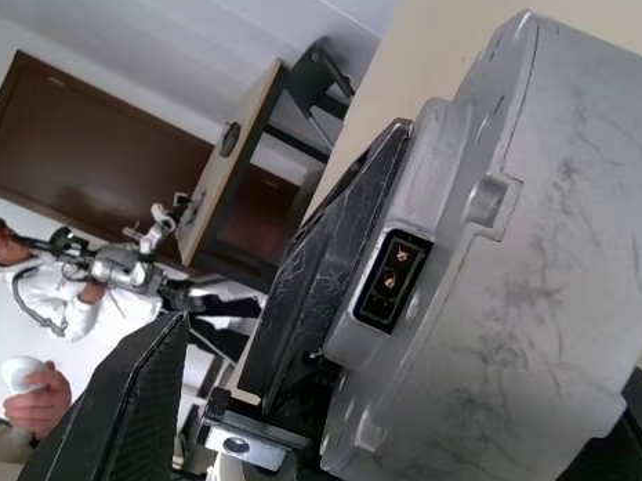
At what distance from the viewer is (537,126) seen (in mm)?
70

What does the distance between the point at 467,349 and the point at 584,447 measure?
2.4 centimetres

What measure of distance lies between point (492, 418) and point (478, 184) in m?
0.030

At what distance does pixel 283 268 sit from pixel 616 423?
64 millimetres

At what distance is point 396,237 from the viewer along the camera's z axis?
78 millimetres

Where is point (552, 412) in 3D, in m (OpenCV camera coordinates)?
(0.029, 0.022, 0.069)

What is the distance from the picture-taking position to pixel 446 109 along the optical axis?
0.087m

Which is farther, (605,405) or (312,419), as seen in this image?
(312,419)

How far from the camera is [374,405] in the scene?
0.238ft

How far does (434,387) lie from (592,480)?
0.085 feet

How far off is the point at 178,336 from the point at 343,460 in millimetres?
35

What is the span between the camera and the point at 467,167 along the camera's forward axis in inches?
3.03

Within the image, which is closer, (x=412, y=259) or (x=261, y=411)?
(x=412, y=259)

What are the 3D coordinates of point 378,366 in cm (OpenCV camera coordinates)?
(0.8, 1.8, 7.8)

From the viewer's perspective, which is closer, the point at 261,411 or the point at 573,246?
the point at 573,246

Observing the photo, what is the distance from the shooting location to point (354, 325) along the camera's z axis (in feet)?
0.266

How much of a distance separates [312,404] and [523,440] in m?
0.052

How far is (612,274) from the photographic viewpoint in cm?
6.9

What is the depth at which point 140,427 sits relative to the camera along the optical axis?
0.076 meters

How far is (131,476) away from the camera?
0.071m

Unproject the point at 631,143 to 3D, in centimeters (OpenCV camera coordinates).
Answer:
(4.0, -1.3, 7.2)
